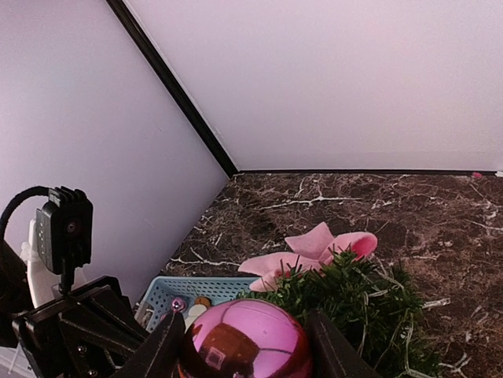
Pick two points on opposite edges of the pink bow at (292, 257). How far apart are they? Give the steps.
Real size ~ 9.4 cm
Opposite edges: (251, 273), (364, 232)
Size in the image = sqrt((364 - 251)**2 + (273 - 232)**2) = 120 px
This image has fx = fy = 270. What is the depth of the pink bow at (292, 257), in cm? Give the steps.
Depth = focal length * real size / size in the image = 270 * 9.4 / 120 = 21.1 cm
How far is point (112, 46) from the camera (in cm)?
62.2
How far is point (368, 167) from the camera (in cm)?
61.2
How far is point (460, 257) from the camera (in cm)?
32.8
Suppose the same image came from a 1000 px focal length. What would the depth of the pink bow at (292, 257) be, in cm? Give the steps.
Depth = focal length * real size / size in the image = 1000 * 9.4 / 120 = 78.3 cm
